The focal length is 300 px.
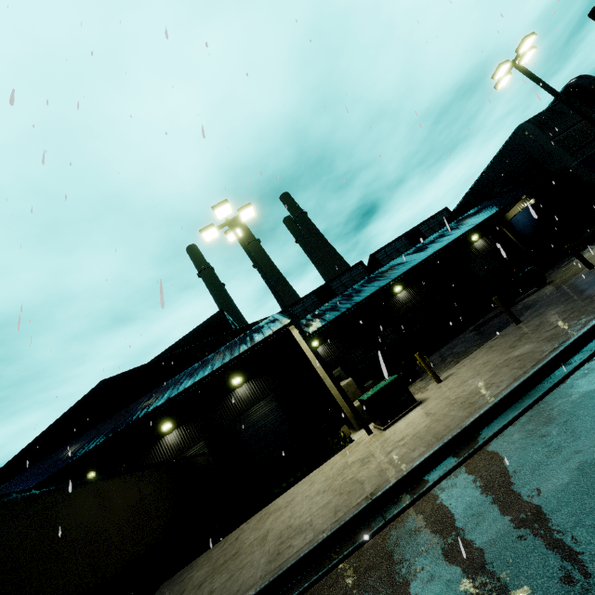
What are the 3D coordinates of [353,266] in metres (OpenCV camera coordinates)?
(5.99, -3.32, 31.67)

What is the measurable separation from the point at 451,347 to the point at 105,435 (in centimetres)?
1851

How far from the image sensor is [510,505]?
3510 mm

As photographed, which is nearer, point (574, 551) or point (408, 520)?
point (574, 551)

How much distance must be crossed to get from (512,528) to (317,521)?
155 inches

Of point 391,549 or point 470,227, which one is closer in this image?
point 391,549

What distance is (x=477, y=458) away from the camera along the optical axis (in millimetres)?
4891

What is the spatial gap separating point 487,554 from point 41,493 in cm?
970

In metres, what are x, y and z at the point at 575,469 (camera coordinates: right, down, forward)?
(3.15, 1.96, 3.38)

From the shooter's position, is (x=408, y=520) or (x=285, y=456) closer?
(x=408, y=520)

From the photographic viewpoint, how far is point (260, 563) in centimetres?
584

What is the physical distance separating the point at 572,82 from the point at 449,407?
33301 mm

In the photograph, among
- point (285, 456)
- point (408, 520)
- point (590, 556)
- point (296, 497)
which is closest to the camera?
point (590, 556)

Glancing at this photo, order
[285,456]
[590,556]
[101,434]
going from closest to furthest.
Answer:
[590,556], [101,434], [285,456]

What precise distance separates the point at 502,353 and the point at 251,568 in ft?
26.9

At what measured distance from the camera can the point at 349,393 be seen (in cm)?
1397

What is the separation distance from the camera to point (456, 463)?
5.03m

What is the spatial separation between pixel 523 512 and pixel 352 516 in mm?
2805

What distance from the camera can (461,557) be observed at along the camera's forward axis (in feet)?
10.7

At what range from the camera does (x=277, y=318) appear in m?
17.9

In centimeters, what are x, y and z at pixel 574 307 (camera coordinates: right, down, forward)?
(765, 27, 823)

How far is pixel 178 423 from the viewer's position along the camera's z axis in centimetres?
1866

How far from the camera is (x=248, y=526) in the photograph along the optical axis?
8938mm
